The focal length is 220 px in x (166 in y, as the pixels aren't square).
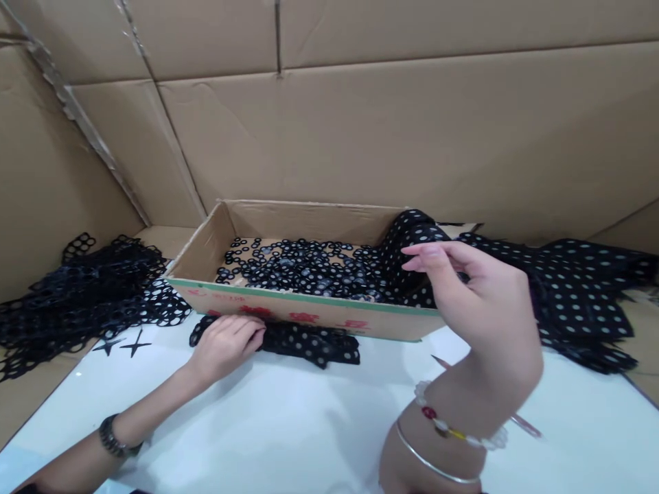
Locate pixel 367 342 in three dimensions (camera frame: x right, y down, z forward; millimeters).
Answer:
(60, 216, 402)

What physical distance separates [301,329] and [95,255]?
0.529 meters

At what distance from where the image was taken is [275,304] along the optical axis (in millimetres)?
310

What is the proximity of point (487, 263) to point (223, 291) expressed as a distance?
0.917 feet

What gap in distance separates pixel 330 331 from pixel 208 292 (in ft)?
0.734

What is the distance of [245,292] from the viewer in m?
0.275

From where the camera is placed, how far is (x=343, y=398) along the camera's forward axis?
13.00 inches

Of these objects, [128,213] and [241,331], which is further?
[128,213]

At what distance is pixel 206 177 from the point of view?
1.478ft

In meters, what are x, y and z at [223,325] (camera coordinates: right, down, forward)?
(-0.147, 0.148, 0.278)

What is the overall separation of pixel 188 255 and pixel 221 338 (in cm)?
18.4

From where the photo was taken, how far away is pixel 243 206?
1.540 ft

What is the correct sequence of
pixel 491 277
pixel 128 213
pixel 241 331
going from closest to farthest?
pixel 491 277, pixel 241 331, pixel 128 213

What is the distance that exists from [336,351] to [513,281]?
286mm

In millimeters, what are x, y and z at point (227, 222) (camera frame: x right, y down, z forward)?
(-251, -82, 492)

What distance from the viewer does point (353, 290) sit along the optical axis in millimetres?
458

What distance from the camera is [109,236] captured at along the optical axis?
0.436 m

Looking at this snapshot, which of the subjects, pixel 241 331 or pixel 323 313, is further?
pixel 323 313

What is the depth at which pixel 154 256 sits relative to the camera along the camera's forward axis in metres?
0.464

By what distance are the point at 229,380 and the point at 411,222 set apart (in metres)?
0.472

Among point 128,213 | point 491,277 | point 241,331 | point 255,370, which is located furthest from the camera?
point 128,213

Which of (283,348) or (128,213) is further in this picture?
(128,213)

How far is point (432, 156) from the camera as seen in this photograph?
48.6 centimetres
